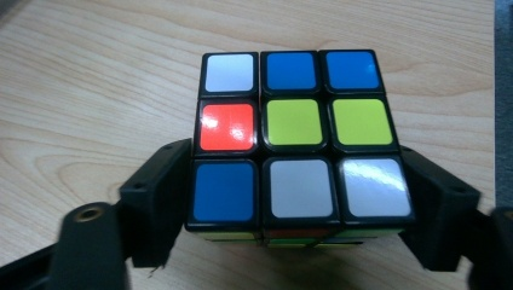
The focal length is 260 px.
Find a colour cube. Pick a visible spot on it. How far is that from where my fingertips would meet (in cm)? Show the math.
Where the fingertips would meet: pixel (276, 165), depth ≈ 11.2 cm
Colour cube: pixel (300, 186), depth ≈ 6.0 cm
Ahead = object depth - fingertip depth = 6.0 - 11.2 = -5.2 cm
Right of the fingertips ≈ 0.1 cm
Down from the fingertips ≈ 0.1 cm
Total distance = √(ahead² + right² + down²) = √((-5.2)² + 0.1² + 0.1²) = 5.2 cm
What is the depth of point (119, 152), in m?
0.134
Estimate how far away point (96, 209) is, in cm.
6.2
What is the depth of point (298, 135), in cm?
6.4
